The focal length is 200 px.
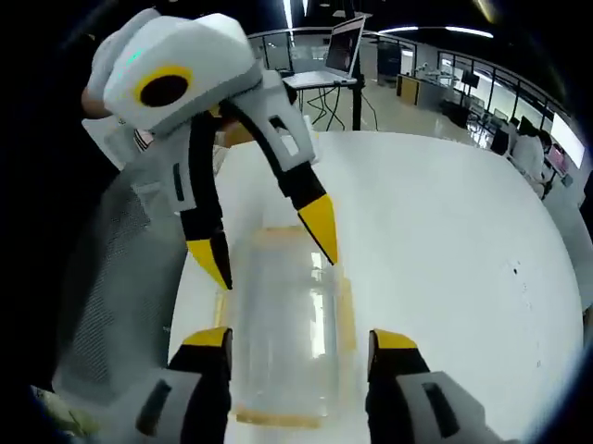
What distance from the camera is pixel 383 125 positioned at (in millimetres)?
2173

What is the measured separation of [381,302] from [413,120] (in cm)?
342.5

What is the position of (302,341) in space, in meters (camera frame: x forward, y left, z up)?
(0.195, -0.005, -0.117)

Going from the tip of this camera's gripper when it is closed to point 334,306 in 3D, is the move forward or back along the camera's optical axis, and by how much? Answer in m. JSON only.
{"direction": "forward", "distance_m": 0.089}

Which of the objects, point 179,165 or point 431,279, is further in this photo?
point 431,279

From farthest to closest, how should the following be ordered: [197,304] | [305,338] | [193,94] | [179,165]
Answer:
[197,304] → [305,338] → [179,165] → [193,94]

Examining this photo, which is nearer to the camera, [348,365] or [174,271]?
[348,365]

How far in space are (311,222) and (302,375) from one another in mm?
165

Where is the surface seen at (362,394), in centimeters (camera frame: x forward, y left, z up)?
(14.8, -6.9, -16.8)

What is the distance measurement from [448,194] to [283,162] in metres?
0.39

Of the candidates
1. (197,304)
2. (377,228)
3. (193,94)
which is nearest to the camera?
(193,94)

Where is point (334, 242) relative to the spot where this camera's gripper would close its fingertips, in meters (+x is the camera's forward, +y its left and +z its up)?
(0.003, -0.014, 0.051)

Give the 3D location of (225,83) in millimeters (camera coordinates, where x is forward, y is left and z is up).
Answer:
(73, 38, 81)

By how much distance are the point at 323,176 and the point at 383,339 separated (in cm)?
32.7

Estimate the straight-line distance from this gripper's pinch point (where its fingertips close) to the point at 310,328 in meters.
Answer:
0.09

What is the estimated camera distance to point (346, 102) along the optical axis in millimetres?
2830

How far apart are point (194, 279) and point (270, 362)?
0.531ft

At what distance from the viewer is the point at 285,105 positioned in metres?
0.09

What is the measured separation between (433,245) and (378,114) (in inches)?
124.16

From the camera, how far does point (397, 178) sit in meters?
0.35

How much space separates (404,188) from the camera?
1.077 feet

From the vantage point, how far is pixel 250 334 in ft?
0.67

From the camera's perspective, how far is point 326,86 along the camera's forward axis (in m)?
0.45

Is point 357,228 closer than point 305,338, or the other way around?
point 305,338

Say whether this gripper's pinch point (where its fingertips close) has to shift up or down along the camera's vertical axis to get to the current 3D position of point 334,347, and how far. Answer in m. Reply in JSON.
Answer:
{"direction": "down", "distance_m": 0.066}

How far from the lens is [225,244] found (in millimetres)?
144

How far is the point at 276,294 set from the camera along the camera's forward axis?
234mm
